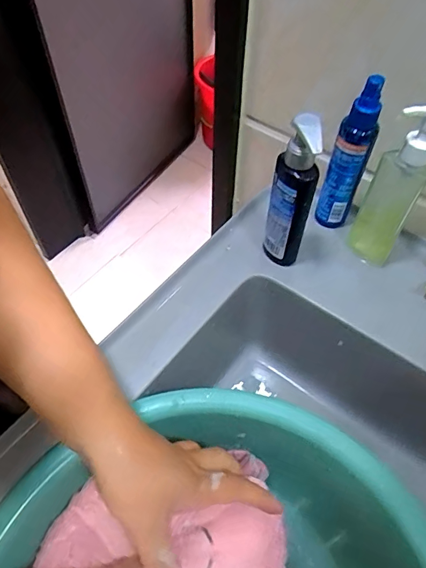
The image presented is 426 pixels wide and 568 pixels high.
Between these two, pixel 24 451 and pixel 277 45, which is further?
pixel 277 45

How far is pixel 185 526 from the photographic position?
1.079 feet

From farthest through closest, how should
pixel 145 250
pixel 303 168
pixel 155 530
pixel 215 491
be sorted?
pixel 145 250 > pixel 303 168 > pixel 215 491 > pixel 155 530

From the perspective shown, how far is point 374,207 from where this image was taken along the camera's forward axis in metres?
0.422

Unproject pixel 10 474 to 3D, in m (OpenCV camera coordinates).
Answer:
(-0.174, 0.163, 0.361)

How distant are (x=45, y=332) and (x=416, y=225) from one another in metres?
0.421

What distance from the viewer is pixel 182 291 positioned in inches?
18.17

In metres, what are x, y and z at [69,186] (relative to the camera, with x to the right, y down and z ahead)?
(-0.501, -0.340, 1.471)

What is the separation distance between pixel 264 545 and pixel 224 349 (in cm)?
24.7

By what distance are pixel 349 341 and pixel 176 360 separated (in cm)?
23.8

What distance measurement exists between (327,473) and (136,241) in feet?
4.630

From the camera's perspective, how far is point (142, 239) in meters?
1.660

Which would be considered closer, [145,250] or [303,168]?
[303,168]

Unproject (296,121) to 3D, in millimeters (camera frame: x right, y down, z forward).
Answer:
(68, -133, 344)

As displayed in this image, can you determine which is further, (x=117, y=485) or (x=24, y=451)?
(x=24, y=451)

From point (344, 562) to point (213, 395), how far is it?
0.188 metres

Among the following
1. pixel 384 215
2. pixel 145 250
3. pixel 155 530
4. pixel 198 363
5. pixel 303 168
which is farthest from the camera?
pixel 145 250

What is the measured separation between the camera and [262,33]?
0.509 meters

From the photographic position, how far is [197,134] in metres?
1.924

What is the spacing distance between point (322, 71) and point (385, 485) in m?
0.395

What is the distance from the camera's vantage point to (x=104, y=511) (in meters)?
0.334

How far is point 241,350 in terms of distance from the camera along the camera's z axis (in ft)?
1.750

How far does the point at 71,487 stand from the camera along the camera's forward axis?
0.347 m
